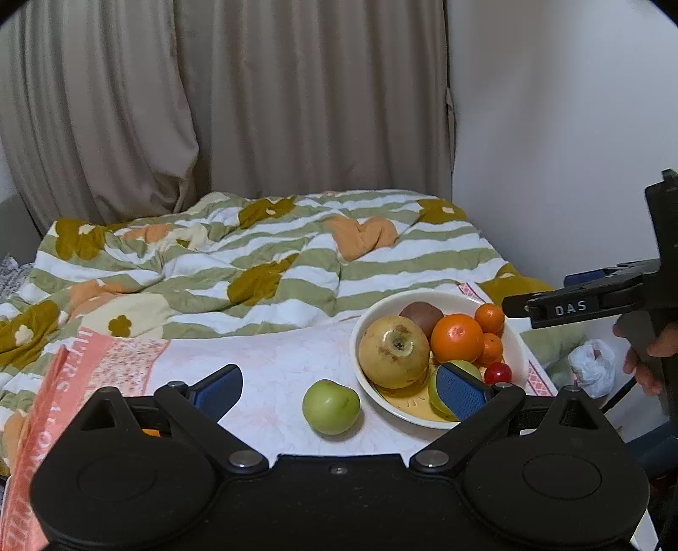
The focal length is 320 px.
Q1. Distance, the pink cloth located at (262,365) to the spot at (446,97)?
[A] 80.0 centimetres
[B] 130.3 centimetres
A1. B

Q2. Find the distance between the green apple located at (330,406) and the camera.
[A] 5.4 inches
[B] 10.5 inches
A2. B

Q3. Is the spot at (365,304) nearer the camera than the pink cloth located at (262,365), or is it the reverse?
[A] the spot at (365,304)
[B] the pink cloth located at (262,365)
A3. B

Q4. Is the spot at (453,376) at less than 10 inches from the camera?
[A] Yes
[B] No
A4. A

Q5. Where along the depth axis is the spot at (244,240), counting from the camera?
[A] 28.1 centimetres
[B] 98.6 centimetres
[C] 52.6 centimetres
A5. B

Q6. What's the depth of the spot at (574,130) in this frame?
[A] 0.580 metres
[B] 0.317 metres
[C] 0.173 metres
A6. A

